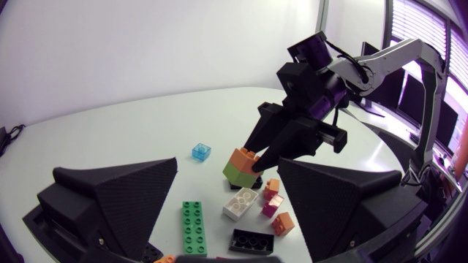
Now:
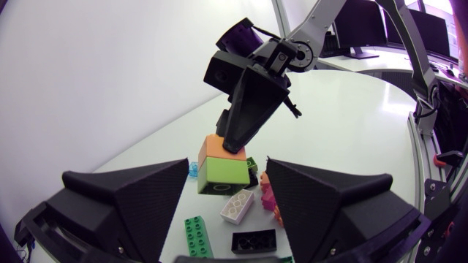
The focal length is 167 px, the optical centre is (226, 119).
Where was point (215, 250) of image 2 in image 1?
[209, 241]
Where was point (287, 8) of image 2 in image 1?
hidden
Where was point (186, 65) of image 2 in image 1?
[216, 46]
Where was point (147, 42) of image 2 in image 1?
[191, 7]
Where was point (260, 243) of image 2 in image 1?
[258, 245]
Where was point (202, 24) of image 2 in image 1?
[246, 16]
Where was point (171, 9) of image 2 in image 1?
out of view
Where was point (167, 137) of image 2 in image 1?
[172, 107]
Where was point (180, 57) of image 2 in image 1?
[214, 37]
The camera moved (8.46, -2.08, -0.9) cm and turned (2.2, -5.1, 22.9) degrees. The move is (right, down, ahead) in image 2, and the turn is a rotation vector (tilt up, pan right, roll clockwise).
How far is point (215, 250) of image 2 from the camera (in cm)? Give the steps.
In image 1: (209, 241)
Lens distortion: too large to triangulate
Estimated depth ≈ 20.1 cm
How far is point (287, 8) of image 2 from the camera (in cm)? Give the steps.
In image 1: hidden, so can't triangulate
Estimated depth ≈ 131.2 cm
